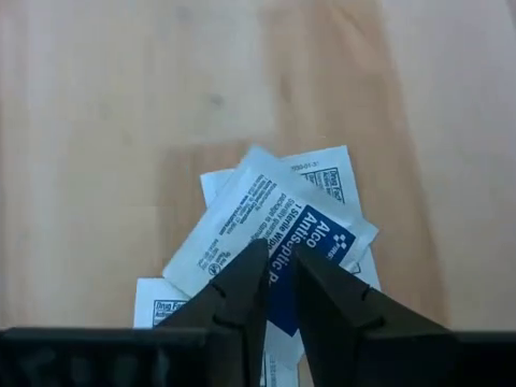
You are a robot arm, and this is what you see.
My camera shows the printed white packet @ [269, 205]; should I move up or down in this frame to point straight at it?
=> up
